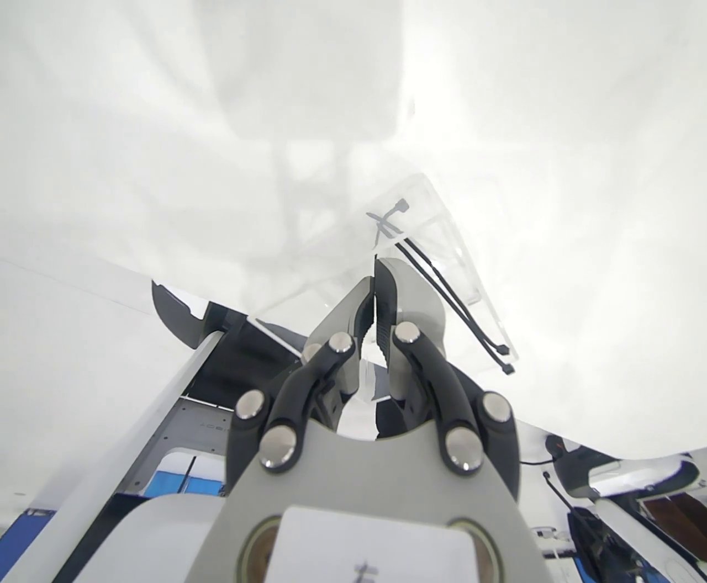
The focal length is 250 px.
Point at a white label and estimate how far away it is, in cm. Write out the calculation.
Location: (317, 545)
Edge pixels: (275, 544), (473, 544)
Size in the image = 473 − 275 = 198 px
Physical size ≈ 3.7 cm
Distance from the camera = focal length × physical size / size in the image = 250 × 3.7 / 198 = 4.7 cm
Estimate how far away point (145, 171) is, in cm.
11.1
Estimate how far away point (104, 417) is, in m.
1.587
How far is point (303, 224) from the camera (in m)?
0.127
